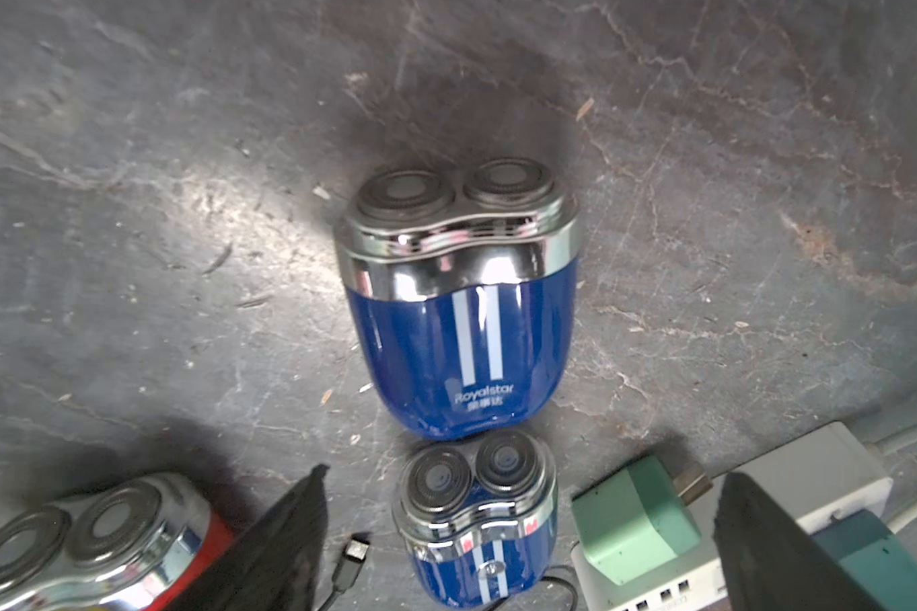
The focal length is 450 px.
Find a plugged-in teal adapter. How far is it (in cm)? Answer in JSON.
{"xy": [637, 527], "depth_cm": 18.7}
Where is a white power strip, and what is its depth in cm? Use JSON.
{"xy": [821, 474], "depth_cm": 22.2}
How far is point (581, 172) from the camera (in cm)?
12.7
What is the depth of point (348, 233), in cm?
9.4
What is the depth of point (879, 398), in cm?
23.8
